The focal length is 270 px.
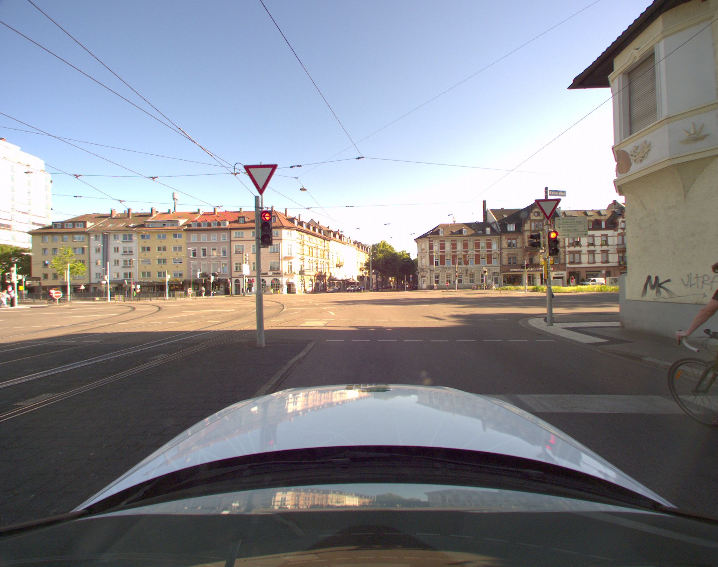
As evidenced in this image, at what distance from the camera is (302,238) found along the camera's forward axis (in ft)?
206

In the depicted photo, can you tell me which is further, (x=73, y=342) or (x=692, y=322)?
(x=73, y=342)

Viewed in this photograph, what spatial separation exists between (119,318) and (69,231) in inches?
2773

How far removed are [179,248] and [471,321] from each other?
2615 inches

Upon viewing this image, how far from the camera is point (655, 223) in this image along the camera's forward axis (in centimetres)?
678

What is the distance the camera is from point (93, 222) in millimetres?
61951

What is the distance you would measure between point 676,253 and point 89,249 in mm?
85493

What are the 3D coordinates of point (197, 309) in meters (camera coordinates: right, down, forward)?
(-10.63, 1.73, 17.12)

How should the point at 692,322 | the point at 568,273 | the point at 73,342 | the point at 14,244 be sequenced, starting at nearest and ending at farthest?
the point at 692,322
the point at 73,342
the point at 568,273
the point at 14,244

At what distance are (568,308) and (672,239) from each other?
864cm

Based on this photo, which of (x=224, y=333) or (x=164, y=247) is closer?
(x=224, y=333)

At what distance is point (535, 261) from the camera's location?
56.6m

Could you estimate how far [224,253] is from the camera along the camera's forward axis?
58.7m

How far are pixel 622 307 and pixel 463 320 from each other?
14.9ft

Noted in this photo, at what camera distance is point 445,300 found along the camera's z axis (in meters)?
20.5

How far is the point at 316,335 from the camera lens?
7.63 meters

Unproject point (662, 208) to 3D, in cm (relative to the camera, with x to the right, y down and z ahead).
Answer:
(734, -178, 661)

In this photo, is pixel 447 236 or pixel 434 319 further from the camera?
pixel 447 236

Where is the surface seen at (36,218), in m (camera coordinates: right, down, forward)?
(-97.36, -18.55, 79.94)

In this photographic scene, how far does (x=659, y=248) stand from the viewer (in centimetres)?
668

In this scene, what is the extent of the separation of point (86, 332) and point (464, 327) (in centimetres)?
1253

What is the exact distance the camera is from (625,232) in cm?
741

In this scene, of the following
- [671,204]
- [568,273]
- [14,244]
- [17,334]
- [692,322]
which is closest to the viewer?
[692,322]
